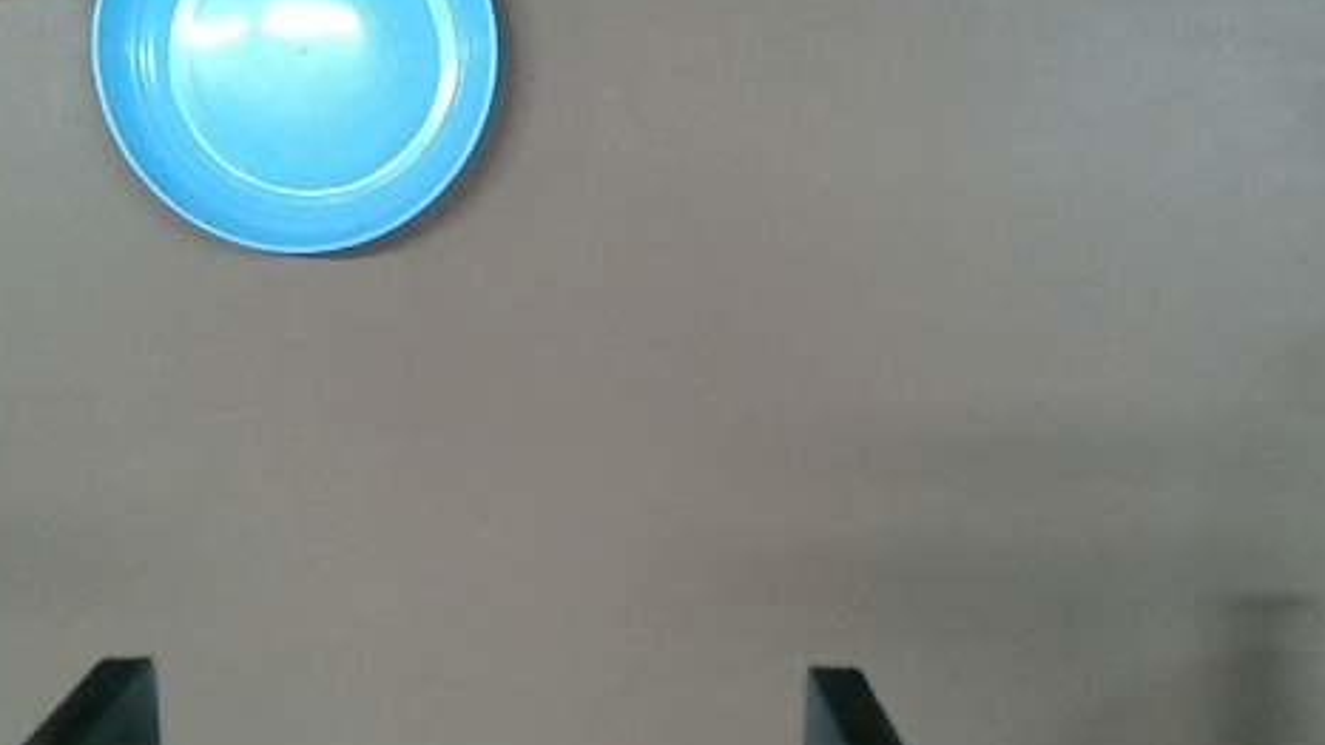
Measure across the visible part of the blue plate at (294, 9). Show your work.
Physical span ≈ 19.8 cm
Edge pixels: (95, 48), (496, 48)
Apparent span = 496 - 95 = 401 px
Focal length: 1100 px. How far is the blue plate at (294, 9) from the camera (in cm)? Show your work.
Depth = focal length · physical span / apparent span = 1100 · 19.8 / 401 = 54.3 cm
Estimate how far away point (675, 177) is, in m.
0.566
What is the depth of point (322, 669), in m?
0.597
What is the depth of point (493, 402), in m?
0.579
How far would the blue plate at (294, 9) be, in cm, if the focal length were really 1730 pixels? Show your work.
Depth = focal length · physical span / apparent span = 1730 · 19.8 / 401 = 85.4 cm
